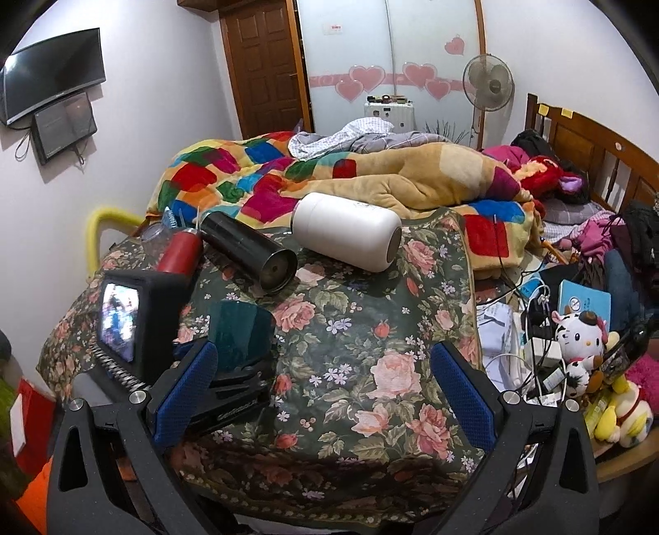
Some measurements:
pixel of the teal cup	<238, 333>
